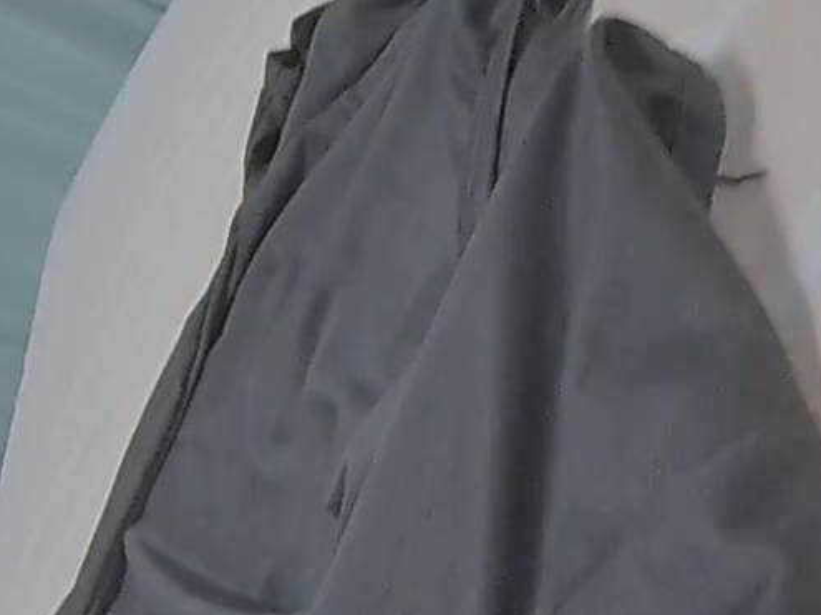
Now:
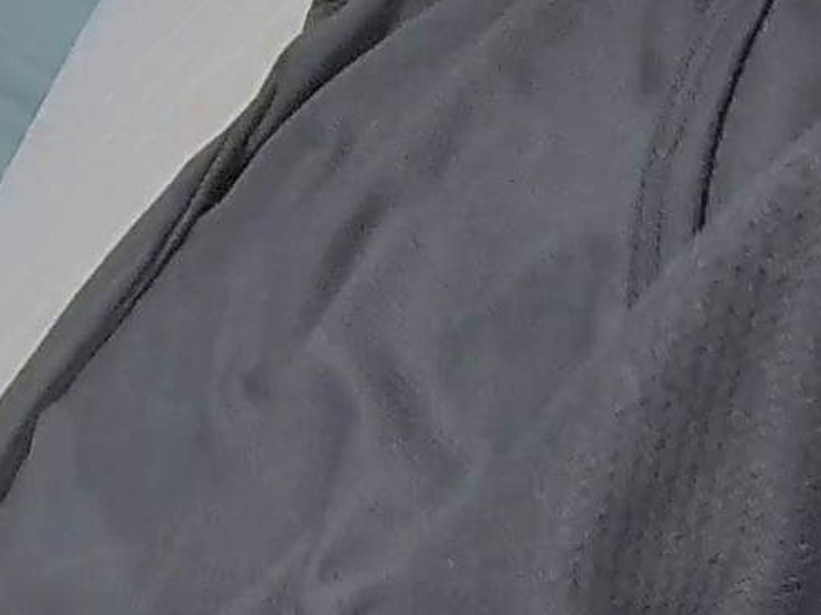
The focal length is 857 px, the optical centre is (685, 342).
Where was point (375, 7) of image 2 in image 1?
[288, 168]
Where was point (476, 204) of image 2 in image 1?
[381, 268]
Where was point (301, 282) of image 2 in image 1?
[291, 359]
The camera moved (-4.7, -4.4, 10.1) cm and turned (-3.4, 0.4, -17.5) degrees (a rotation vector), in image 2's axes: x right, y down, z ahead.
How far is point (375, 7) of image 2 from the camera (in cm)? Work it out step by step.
In image 1: (288, 168)
Lens distortion: too large to triangulate
Depth ≈ 26.2 cm
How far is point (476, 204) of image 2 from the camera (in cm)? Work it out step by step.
In image 1: (381, 268)
Lens distortion: too large to triangulate
Depth ≈ 18.5 cm
